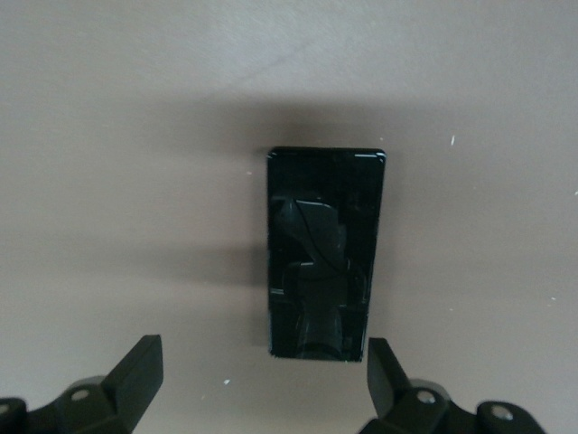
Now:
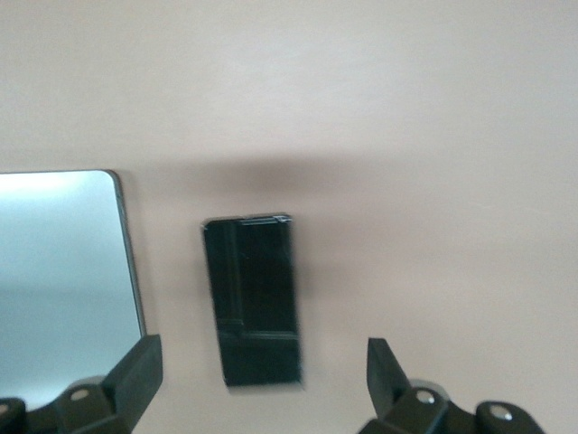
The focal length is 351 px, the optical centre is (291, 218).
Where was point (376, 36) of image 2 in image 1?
out of view
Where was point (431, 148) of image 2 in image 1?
[180, 98]
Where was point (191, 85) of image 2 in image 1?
out of view
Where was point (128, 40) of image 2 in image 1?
out of view
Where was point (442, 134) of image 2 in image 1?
[194, 80]
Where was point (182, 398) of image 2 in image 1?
out of view
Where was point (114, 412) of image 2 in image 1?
on the gripper
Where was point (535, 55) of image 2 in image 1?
out of view
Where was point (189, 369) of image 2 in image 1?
out of view
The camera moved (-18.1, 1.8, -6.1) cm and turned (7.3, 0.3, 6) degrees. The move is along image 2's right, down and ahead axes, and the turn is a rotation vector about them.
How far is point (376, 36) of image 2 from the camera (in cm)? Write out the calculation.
Match in image 1: out of view, so can't triangulate
Depth: about 25.1 cm
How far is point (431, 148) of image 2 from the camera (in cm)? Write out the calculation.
Match in image 1: (180, 98)
Lens distortion: small
Without the rotation = (180, 98) rotated by (-7.3, -0.3, -6) degrees = (172, 158)
Parallax in x = 172 - 431 = -259 px
Pixels from centre = 172 - 291 = -119 px
Depth = (focal length * move right - pixels from centre * move ahead) / parallax = (351 * (-18.1) - (-119) * (-6.1)) / (-259) = (-6353.1 - 725.9) / (-259) = -7079 / (-259) = 27.3 cm
